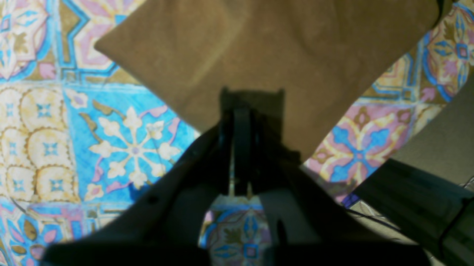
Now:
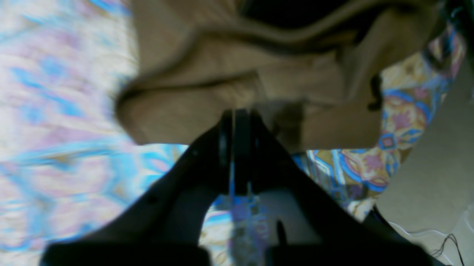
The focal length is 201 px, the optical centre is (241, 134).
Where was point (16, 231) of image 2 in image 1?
[40, 45]
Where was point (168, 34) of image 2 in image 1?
out of view
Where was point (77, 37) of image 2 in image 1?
out of view
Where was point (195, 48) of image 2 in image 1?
out of view
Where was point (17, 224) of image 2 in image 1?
[43, 36]
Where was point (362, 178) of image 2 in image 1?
[442, 78]
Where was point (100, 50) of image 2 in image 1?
out of view
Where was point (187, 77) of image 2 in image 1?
out of view
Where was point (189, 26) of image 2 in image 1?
out of view
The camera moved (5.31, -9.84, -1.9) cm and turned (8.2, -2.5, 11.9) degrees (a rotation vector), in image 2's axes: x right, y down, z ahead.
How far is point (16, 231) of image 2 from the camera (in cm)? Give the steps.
Same point in image 1: (40, 45)
Lens distortion: too large to triangulate
Estimated depth ≈ 17.2 cm
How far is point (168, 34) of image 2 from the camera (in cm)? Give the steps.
Same point in image 1: out of view, so can't triangulate
Estimated depth ≈ 15.9 cm
